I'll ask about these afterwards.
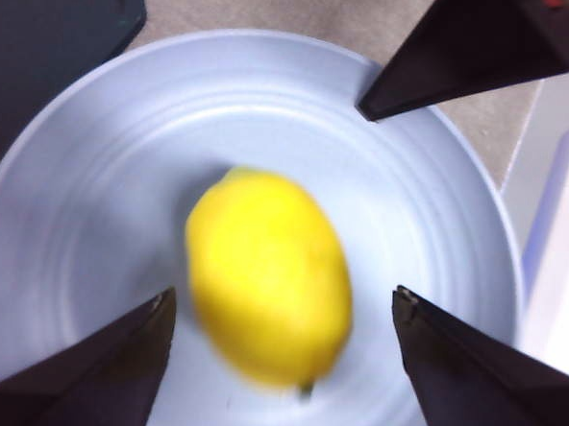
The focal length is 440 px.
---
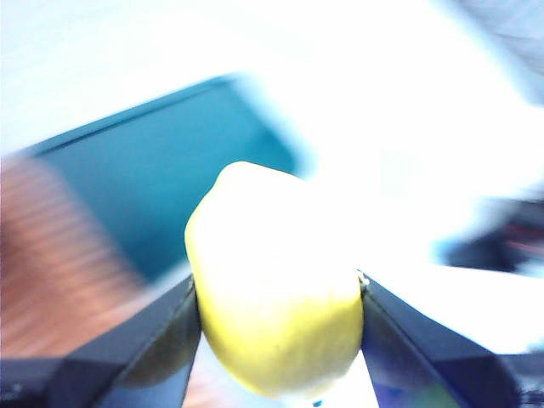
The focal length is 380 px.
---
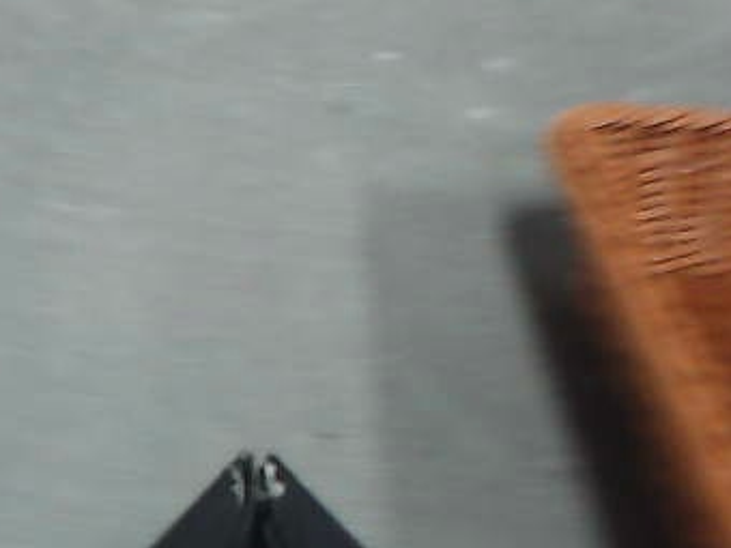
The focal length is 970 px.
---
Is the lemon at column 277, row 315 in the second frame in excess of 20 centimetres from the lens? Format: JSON {"value": false}
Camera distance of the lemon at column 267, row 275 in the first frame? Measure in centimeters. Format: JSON {"value_cm": 15.8}
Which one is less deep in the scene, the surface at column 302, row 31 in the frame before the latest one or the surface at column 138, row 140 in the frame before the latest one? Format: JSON {"value": "surface at column 138, row 140 in the frame before the latest one"}
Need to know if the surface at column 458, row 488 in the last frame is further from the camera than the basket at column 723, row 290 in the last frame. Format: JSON {"value": false}
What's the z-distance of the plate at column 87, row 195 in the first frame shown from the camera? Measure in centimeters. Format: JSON {"value_cm": 20.3}
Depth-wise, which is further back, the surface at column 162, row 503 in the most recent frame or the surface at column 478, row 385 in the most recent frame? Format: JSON {"value": "surface at column 478, row 385 in the most recent frame"}
